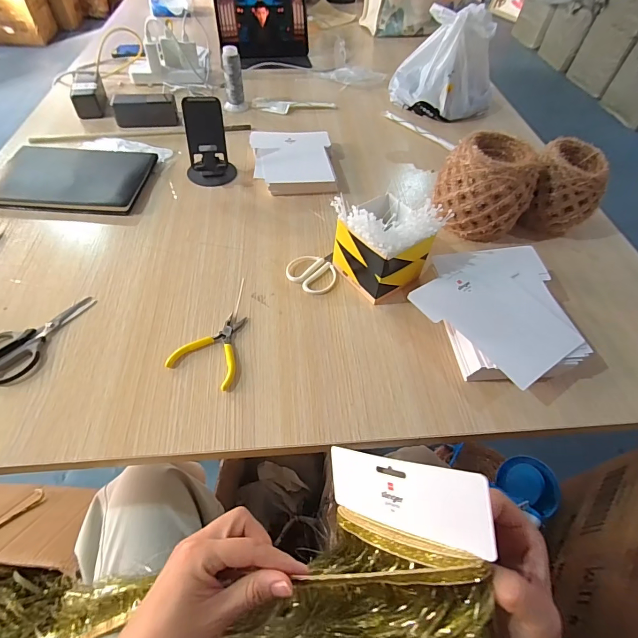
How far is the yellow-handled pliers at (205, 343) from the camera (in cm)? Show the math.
Opposite edges: (247, 319), (220, 387)
Real span parallel to the image plane ≈ 9.7 cm
Span in the image = √((247 − 220)² + (387 − 319)²) = 73 px
Focal length ≈ 380 px
Distance = focal length × real span / span in the image = 380 × 9.7 / 73 = 50.5 cm
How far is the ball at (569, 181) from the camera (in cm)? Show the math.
Opposite edges: (578, 138), (547, 238)
Real span parallel to the image plane ≈ 18.3 cm
Span in the image = √((578 − 547)² + (238 − 138)²) = 105 px
Distance = focal length × real span / span in the image = 380 × 18.3 / 105 = 66.2 cm
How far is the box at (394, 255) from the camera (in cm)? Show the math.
Opposite edges: (336, 225), (442, 224)
Real span parallel to the image plane ≈ 15.6 cm
Span in the image = √((442 − 336)² + (225 − 224)²) = 106 px
Distance = focal length × real span / span in the image = 380 × 15.6 / 106 = 55.9 cm
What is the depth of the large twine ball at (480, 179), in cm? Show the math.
Opposite edges: (486, 131), (486, 242)
Real span parallel to the image plane ≈ 19.0 cm
Span in the image = 242 − 131 = 111 px
Distance = focal length × real span / span in the image = 380 × 19.0 / 111 = 65.0 cm
